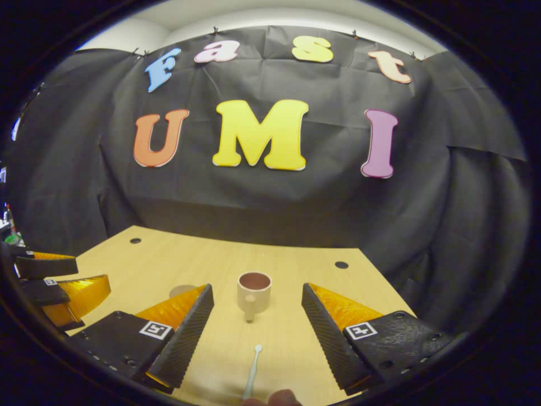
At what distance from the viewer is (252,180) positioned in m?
0.650

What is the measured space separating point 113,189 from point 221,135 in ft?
2.253

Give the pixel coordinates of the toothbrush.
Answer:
(252, 371)

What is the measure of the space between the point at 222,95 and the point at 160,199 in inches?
22.55

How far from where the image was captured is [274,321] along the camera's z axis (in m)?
0.322

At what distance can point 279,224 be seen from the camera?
2.258 ft

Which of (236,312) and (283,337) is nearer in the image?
(283,337)

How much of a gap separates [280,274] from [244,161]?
461 mm

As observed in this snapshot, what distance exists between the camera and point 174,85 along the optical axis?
1.992ft

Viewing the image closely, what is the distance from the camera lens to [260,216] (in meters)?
0.680

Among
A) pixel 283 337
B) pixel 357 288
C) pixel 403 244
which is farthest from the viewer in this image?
pixel 403 244

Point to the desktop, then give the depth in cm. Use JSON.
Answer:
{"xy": [304, 270], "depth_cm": 53.9}

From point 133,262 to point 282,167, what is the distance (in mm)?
649

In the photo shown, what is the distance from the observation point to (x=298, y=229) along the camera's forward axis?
0.694 metres

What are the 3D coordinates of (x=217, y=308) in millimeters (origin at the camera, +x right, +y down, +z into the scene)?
(-121, 283, 345)

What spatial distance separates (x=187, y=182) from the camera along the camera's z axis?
665 mm

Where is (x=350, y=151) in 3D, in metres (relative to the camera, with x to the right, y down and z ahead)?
(0.297, -0.217, 0.600)

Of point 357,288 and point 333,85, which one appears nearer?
point 357,288

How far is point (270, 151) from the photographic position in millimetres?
632
